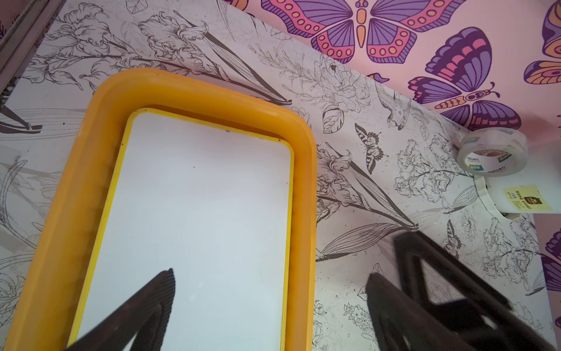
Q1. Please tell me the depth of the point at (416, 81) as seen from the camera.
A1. About 44.1 cm.

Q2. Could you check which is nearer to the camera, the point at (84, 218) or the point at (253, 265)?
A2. The point at (84, 218) is closer.

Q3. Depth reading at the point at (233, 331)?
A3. I'd estimate 23.0 cm.

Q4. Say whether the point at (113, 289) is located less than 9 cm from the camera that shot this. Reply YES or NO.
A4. NO

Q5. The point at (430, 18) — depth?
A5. 32.8 cm, roughly.

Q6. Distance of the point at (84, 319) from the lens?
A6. Depth: 18.8 cm.

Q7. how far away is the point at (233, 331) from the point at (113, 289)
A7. That's roughly 13.6 cm.

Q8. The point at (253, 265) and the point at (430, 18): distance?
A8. 46.2 cm or so.

